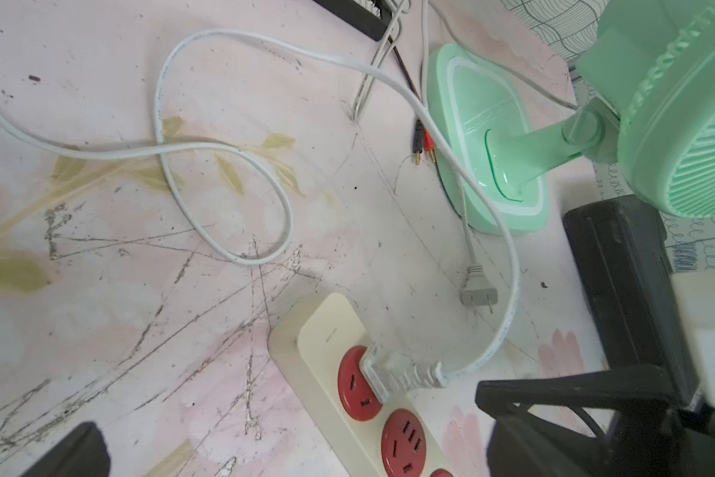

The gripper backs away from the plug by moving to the left.
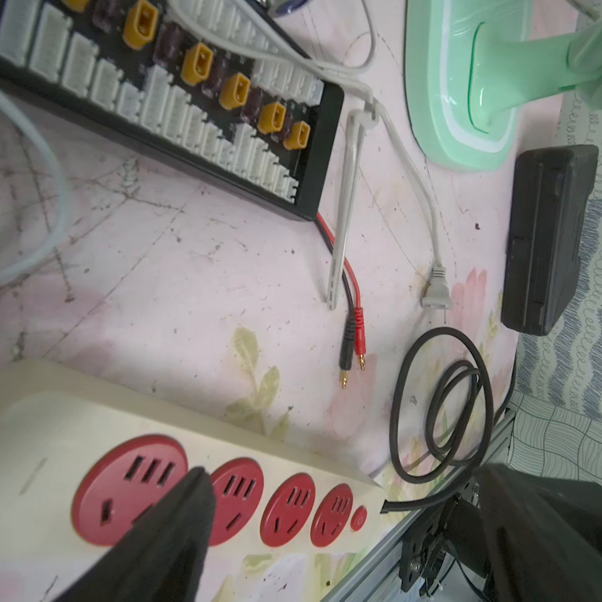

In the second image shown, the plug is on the right.
